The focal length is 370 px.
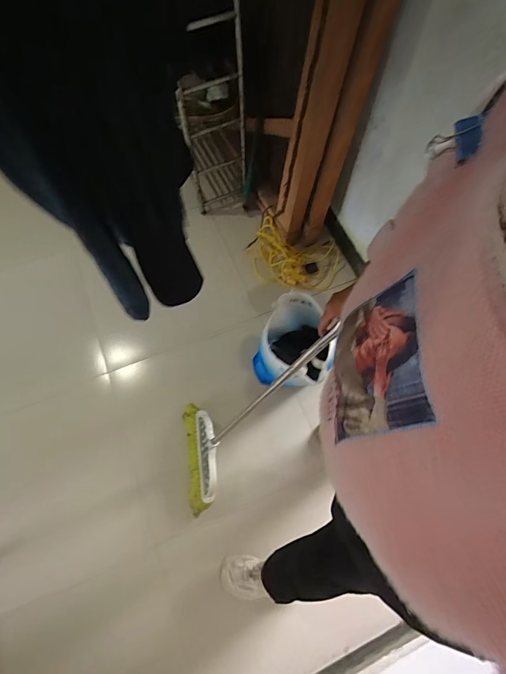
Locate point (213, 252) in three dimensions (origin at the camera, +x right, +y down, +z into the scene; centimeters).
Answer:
(-15.7, -33.3, 144.2)

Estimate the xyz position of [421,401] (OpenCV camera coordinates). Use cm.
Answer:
(10.2, 3.9, 22.1)

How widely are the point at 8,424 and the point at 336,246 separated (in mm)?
1327

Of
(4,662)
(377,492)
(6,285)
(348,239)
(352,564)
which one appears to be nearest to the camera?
(377,492)

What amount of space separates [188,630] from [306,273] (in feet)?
3.94

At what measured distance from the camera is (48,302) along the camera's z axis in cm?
193.2

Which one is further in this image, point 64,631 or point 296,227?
point 296,227

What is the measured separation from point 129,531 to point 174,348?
598 millimetres

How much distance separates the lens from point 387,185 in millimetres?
1150

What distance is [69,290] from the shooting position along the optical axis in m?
1.96

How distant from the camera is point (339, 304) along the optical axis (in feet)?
1.99

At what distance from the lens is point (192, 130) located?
4.085 ft

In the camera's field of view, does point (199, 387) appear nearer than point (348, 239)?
Yes

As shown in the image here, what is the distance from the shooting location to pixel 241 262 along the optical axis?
56.68 inches

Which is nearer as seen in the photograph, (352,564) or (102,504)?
(352,564)

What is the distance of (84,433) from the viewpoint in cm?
119.9

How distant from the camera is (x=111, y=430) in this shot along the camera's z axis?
1216 millimetres

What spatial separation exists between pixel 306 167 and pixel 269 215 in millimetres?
274

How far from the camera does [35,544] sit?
1.07 meters

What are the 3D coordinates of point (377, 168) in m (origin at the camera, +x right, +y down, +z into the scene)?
(0.376, -0.508, 1.106)

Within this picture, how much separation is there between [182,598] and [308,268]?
1164 mm

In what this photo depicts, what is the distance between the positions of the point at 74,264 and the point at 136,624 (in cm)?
155.1

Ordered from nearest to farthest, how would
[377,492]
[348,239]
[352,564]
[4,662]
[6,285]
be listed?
[377,492]
[352,564]
[4,662]
[348,239]
[6,285]
